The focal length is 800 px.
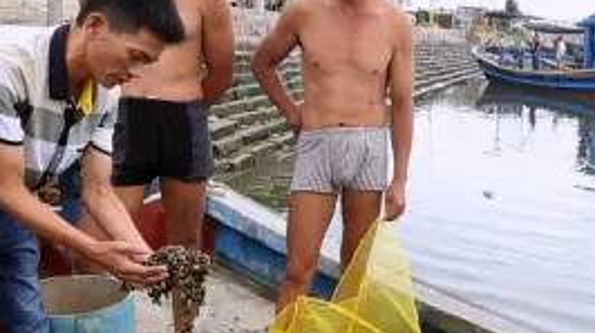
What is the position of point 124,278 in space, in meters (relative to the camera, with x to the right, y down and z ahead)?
(-0.52, 0.35, 2.56)

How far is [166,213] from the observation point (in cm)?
384

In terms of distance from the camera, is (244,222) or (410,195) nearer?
(244,222)

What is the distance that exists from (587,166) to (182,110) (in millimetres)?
12248

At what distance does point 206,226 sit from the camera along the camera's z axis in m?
5.46

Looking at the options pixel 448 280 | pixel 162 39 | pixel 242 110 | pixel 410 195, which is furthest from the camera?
pixel 242 110

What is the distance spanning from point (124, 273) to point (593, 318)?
16.2 feet

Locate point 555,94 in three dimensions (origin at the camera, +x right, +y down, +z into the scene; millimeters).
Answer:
(9001, -2539, 27143)

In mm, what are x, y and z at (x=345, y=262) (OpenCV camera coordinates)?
(238, 468, 3865)

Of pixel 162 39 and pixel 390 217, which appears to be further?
pixel 390 217

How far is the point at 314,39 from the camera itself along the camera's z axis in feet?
11.7

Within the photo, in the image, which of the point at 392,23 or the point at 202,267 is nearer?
the point at 202,267

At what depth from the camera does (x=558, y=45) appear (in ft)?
115

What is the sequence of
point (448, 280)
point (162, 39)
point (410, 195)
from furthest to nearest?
point (410, 195) → point (448, 280) → point (162, 39)

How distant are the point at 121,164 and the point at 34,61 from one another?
1132mm

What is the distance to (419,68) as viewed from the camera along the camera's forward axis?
110 ft

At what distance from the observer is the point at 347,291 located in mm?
3409

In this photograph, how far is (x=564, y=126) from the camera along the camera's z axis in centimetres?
2042

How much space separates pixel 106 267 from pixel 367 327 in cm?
117

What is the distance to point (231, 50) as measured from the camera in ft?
12.2

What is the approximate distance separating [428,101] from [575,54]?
44.3ft

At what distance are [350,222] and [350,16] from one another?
909 mm

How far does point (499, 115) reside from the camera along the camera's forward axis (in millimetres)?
23030
